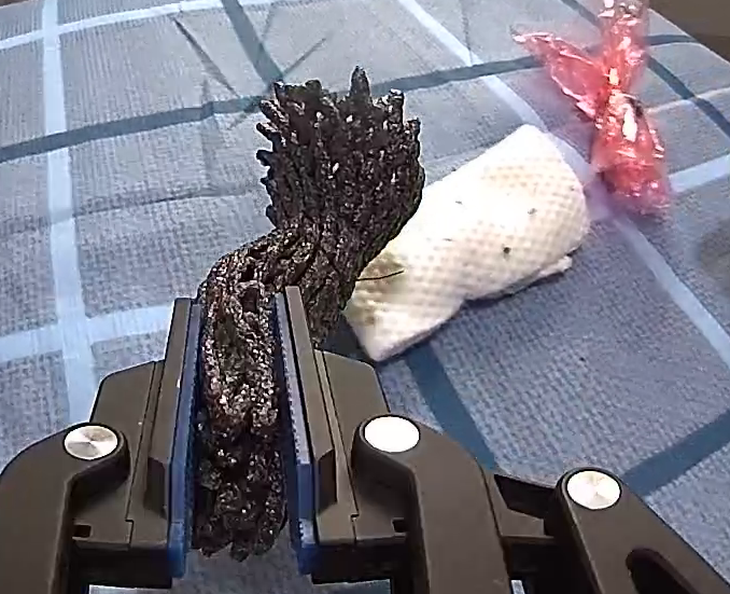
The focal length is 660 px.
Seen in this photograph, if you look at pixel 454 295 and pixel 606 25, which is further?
pixel 606 25

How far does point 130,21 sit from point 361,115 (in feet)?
0.763

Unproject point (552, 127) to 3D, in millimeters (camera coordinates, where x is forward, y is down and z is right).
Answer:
(293, -73, 89)

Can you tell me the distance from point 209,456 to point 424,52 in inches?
10.77

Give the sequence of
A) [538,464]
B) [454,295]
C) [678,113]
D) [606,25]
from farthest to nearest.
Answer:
[678,113] → [606,25] → [454,295] → [538,464]

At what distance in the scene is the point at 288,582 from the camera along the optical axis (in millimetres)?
161

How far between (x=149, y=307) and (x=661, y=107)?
0.264 meters

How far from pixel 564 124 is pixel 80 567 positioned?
11.09 inches

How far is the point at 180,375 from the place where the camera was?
94mm

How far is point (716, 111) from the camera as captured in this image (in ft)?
1.020

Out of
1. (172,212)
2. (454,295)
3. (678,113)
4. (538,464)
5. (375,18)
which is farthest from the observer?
(375,18)

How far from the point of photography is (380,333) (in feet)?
0.666

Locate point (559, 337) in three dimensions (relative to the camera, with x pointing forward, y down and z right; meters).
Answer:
(0.221, 0.016, 0.066)

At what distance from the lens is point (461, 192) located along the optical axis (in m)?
0.231

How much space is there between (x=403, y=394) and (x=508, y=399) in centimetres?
3.3

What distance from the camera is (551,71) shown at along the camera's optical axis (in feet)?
1.001

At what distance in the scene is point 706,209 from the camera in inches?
10.43

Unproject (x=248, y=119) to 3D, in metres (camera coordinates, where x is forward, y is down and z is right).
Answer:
(0.277, -0.077, -0.050)

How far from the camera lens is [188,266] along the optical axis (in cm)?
22.4

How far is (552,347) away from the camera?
21.8 centimetres

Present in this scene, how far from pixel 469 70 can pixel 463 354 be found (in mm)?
168

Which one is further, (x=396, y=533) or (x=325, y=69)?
(x=325, y=69)

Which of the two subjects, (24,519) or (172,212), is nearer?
(24,519)
